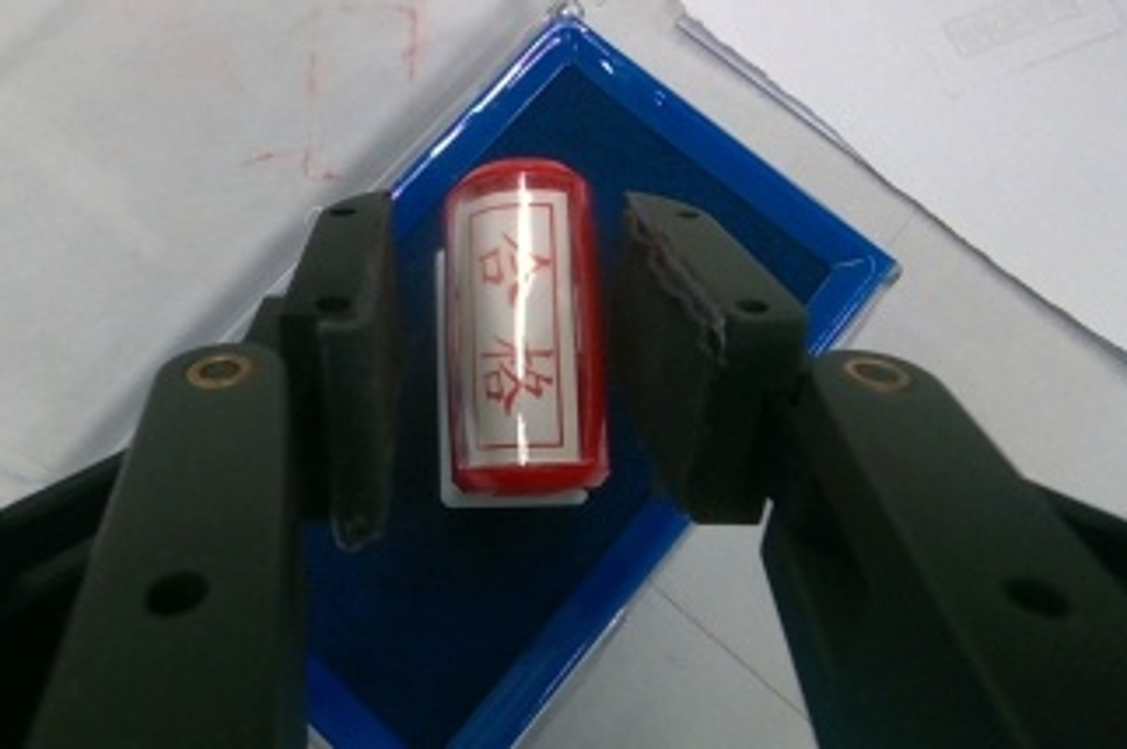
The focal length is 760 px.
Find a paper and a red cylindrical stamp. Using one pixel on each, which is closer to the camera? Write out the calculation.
Paper: at (971, 40), depth ≈ 17.0 cm
Red cylindrical stamp: at (523, 358), depth ≈ 10.3 cm
Comparison: 10.3 < 17.0
Answer: red cylindrical stamp
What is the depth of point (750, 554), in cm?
14.7
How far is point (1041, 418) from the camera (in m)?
0.15
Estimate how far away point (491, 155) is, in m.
0.15
